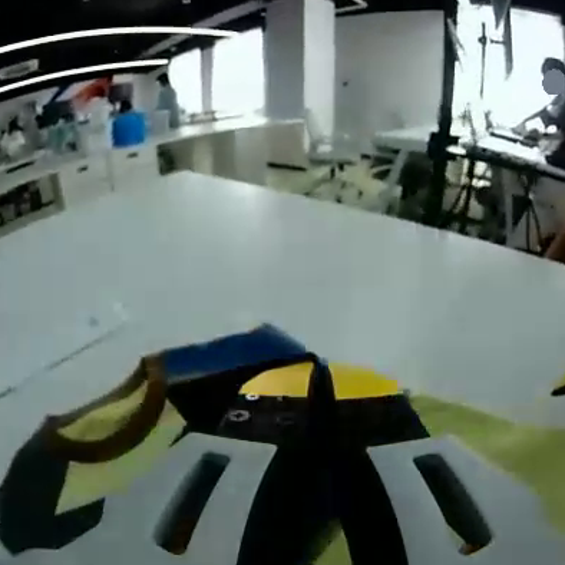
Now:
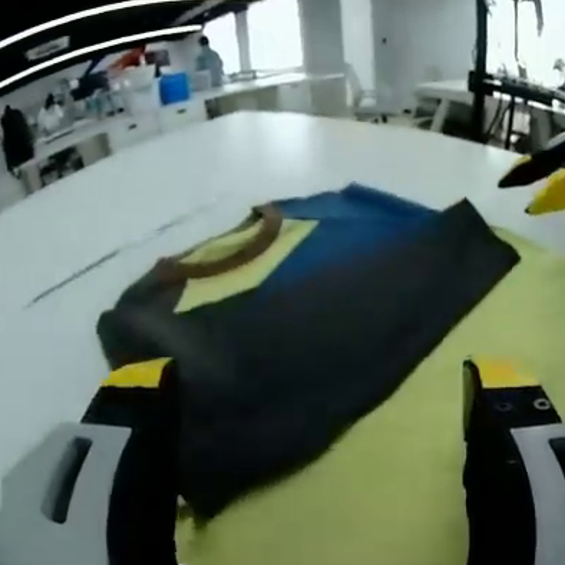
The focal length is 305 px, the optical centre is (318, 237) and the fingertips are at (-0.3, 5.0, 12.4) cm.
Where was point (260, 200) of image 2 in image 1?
[159, 340]
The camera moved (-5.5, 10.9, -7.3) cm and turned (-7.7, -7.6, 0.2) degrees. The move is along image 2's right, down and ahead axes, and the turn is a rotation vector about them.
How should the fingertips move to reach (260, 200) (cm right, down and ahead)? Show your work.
Match in image 1: (159, 340)
Lens distortion: too large to triangulate
Estimated depth: about 36.0 cm
Right of the camera: about -7.0 cm
Down from the camera: about -4.5 cm
From the fingertips = (right, down, depth) - fingertips = (-7.0, -4.5, 36.0) - (-0.3, 5.0, 12.4) = (-6.7, -9.5, 23.6) cm
Would closing now pinch that exact spot? no
